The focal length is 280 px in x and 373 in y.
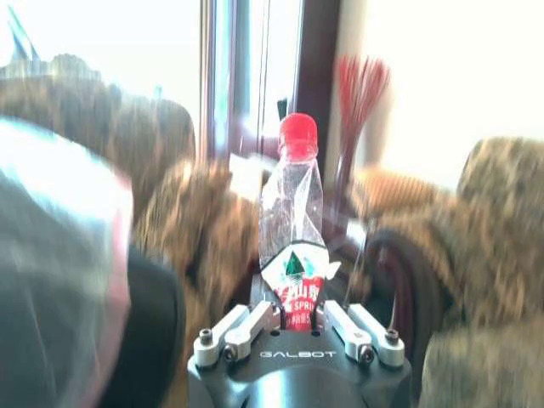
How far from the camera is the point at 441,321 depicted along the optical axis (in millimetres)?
796

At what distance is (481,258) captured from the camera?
2.660 feet

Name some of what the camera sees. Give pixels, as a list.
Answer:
- clear bottle [291,230]

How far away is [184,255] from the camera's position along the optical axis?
2.702 ft

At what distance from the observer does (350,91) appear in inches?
59.50

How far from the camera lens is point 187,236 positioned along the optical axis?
0.823 m
